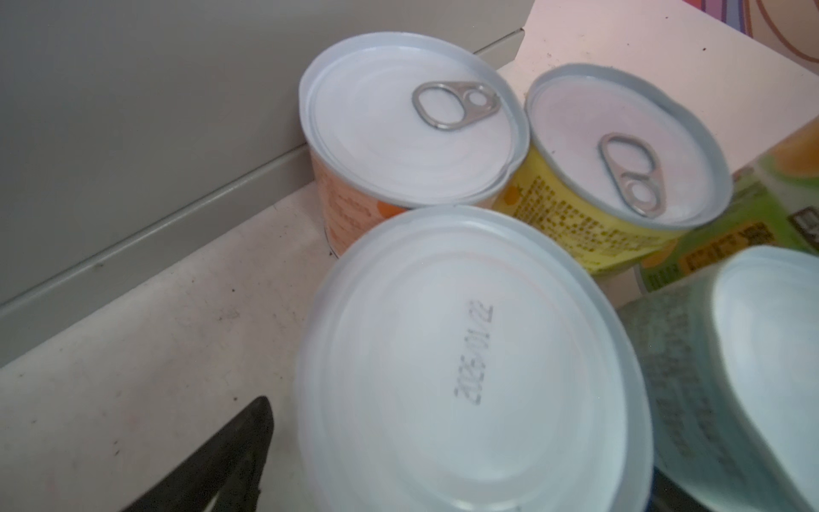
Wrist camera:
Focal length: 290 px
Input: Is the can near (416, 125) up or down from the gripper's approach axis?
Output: up
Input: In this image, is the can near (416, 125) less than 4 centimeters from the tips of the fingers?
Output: nope
